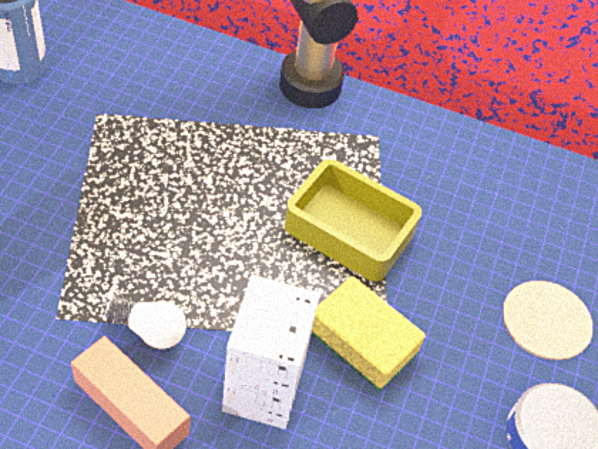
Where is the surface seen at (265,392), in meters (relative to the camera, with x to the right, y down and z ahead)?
(-0.030, 0.149, 0.782)

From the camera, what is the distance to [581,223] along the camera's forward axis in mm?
1022

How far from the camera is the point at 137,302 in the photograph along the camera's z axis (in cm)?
85.8

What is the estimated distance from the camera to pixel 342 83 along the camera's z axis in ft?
3.557

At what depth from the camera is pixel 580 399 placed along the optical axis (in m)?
0.843

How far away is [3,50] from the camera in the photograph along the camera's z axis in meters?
1.012

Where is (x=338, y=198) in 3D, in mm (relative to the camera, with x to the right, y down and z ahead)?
(44, -28, 1000)

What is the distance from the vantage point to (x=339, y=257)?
37.16 inches

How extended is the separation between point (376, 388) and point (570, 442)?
18.4 centimetres

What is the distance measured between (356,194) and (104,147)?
0.291 metres

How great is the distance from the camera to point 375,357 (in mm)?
842

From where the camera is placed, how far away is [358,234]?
3.192 feet

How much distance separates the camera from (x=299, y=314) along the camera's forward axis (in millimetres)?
761

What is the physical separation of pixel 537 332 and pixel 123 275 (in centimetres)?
43.1

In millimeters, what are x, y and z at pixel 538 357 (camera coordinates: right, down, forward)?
(244, 135, 908)

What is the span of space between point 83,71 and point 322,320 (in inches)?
17.94
